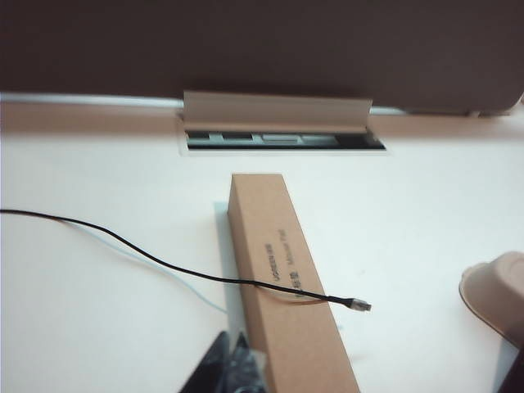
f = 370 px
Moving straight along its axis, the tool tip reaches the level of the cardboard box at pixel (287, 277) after twenty-one centimetres.
